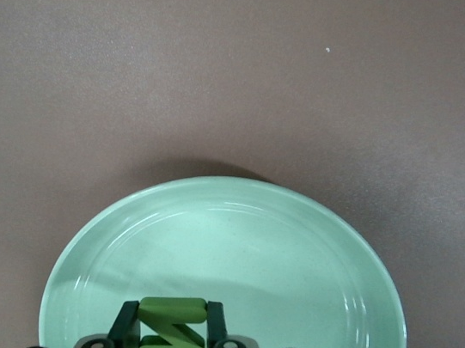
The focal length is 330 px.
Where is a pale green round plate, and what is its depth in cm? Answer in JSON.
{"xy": [299, 283], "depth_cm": 19.1}
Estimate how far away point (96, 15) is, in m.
0.17
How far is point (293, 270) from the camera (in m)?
0.19
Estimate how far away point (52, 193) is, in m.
0.19
